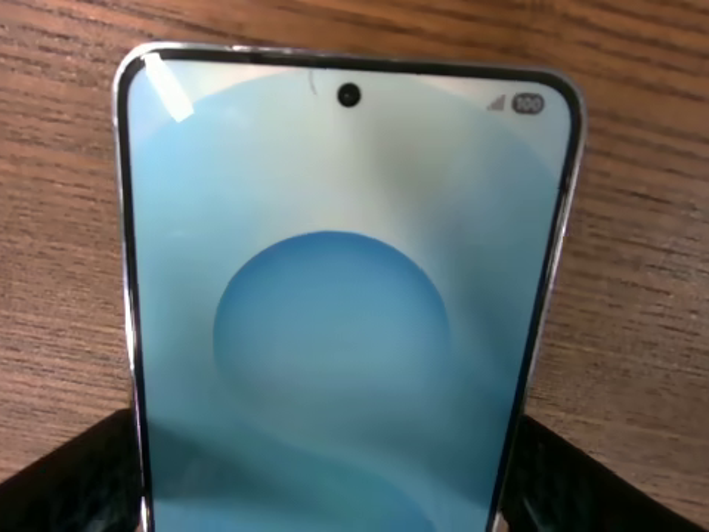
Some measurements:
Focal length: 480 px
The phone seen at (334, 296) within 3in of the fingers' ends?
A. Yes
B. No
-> A.
